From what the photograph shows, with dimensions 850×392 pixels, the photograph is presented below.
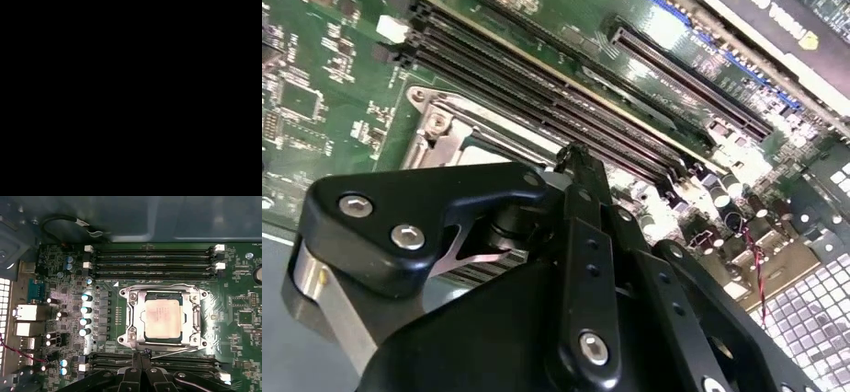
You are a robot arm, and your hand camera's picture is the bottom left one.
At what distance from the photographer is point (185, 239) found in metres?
0.190

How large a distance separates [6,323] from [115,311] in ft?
0.379

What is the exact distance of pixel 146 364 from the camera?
0.423 ft

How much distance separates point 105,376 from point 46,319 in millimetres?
129

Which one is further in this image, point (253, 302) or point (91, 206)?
point (253, 302)

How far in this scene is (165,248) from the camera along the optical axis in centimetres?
19.7

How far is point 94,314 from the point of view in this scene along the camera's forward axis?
197mm

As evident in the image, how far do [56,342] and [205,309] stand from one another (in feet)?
0.581

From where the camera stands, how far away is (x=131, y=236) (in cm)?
19.6

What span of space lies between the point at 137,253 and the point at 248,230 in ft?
0.397

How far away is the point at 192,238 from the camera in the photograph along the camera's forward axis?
189 mm

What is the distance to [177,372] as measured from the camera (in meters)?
0.108

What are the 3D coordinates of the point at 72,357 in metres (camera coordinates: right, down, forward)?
(-0.069, 0.074, 0.194)

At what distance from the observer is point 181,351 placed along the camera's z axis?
18.2 centimetres

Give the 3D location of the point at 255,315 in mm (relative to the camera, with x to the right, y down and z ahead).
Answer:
(141, 21, 181)

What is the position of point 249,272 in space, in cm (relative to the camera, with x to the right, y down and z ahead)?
(13.9, -2.8, 18.7)

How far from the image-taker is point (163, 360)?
0.182 meters

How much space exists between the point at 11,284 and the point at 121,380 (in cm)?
15.5

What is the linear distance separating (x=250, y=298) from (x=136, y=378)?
0.546 feet

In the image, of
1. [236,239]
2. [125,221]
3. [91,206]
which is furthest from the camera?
[236,239]

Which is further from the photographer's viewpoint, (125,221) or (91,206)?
(125,221)

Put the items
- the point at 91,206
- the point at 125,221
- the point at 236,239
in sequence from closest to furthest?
the point at 91,206, the point at 125,221, the point at 236,239
